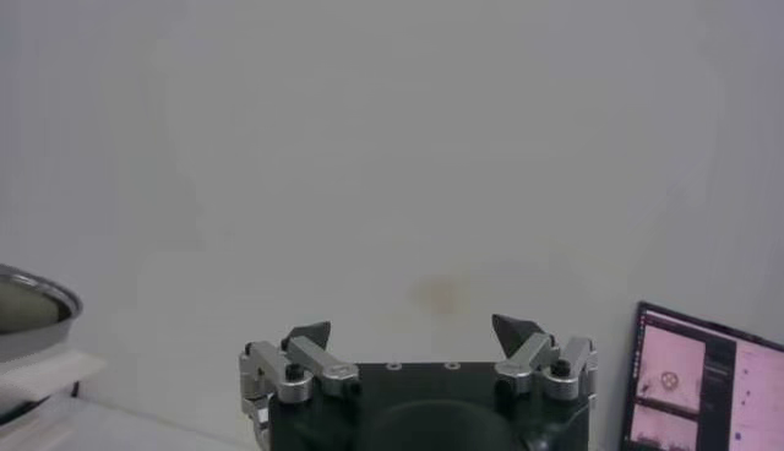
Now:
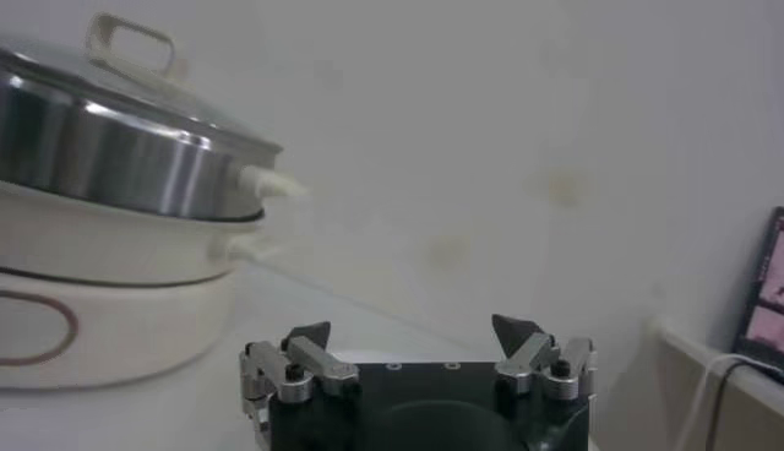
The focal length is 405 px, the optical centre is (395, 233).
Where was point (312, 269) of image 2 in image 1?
[179, 405]
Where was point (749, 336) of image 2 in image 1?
[632, 438]
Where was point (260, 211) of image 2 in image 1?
[34, 398]
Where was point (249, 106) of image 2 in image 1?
[106, 231]
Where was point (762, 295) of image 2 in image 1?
[638, 393]
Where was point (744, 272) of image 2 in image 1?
[622, 368]
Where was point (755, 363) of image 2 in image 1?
out of view
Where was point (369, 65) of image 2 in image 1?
[235, 185]
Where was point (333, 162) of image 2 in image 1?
[200, 285]
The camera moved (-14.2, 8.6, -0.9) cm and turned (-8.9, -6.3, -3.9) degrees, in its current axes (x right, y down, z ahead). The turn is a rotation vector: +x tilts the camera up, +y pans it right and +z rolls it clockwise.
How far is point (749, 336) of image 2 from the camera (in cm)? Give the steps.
Match in image 1: (632, 438)
Lens distortion: small
With the camera's turn undone = (632, 438) rotated by (8.9, 6.3, 3.9) degrees = (664, 392)
Parallax in x = 664 − 749 = -85 px
Pixels from centre = 664 − 395 = 269 px
Depth = (focal length × move right − pixels from centre × move ahead) / parallax = (405 × (-14.2) − 269 × (-0.9)) / (-85) = (-5751 − (-242.1)) / (-85) = -5508.9 / (-85) = 64.8 cm
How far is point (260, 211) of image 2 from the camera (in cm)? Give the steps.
Match in image 1: (34, 398)
Lens distortion: small
With the camera's turn undone = (34, 398) rotated by (8.9, 6.3, 3.9) degrees = (113, 298)
Parallax in x = 113 − 260 = -147 px
Pixels from centre = 113 − 395 = -282 px
Depth = (focal length × move right − pixels from centre × move ahead) / parallax = (405 × (-14.2) − (-282) × (-0.9)) / (-147) = (-5751 − 253.8) / (-147) = -6004.8 / (-147) = 40.8 cm
